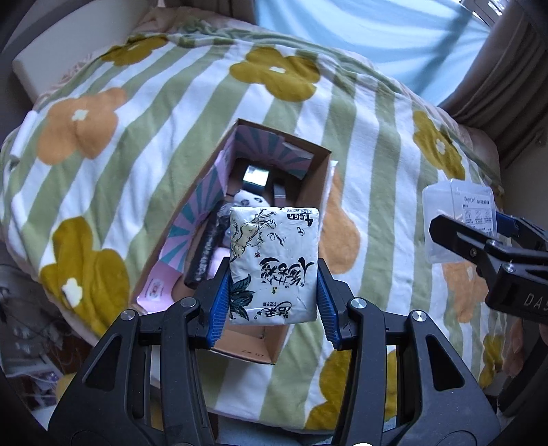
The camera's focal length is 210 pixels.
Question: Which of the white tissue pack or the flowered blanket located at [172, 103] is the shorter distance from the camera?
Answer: the white tissue pack

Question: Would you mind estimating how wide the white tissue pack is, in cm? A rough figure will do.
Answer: 4 centimetres

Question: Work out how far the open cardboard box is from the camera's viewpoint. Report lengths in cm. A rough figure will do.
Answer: 33 centimetres

